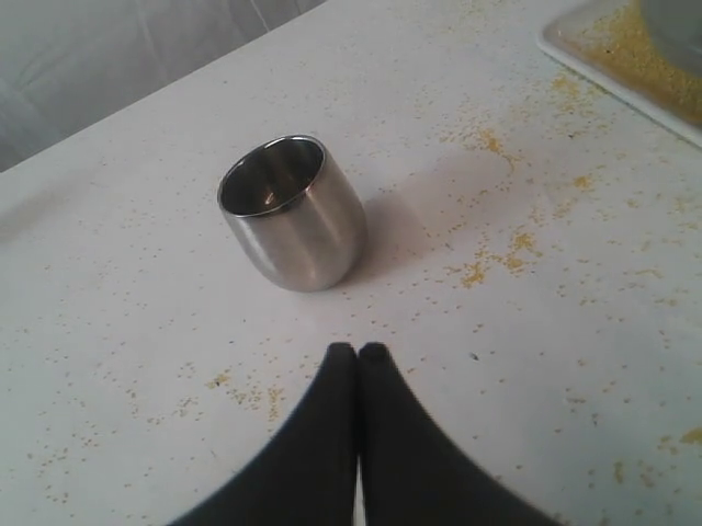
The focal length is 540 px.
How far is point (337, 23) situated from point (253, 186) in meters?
0.360

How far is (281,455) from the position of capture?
0.075 m

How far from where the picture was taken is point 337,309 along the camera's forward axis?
31.5 cm

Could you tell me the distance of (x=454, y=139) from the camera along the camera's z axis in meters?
0.387

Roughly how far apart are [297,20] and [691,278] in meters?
0.556

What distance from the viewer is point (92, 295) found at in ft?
1.377

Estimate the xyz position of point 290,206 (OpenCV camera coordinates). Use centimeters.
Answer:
(-3.0, -1.7, 27.7)

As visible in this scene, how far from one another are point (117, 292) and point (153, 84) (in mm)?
434

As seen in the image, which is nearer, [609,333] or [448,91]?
[609,333]

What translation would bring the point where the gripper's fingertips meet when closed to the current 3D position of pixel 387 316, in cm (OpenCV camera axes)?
(2.0, 1.1, 17.8)

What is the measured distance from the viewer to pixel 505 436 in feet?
0.755

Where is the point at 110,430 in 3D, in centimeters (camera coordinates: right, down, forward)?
(-13.9, 11.1, 31.6)

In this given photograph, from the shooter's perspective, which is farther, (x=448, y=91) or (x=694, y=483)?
(x=448, y=91)

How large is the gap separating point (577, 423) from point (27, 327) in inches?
15.57

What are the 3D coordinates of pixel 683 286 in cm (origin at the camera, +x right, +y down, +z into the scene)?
(15.3, 2.2, 24.9)

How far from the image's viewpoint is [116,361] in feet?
1.166

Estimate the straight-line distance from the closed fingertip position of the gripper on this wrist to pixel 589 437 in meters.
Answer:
0.144

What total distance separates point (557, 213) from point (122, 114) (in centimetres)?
56.4

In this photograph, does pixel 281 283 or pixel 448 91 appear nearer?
pixel 281 283

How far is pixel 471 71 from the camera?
44.0cm

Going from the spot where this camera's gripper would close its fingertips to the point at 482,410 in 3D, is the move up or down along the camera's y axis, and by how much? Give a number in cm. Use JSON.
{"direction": "down", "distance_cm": 4.5}

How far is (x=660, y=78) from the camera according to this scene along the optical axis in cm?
35.2

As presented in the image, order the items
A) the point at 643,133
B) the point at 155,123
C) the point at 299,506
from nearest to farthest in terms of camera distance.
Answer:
the point at 299,506, the point at 643,133, the point at 155,123

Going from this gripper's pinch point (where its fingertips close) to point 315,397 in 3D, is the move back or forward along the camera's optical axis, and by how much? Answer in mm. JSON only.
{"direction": "back", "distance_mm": 29}

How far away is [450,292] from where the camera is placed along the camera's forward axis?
0.964ft

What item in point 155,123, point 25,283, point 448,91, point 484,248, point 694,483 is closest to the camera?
point 694,483

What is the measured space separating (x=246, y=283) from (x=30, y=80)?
545 mm
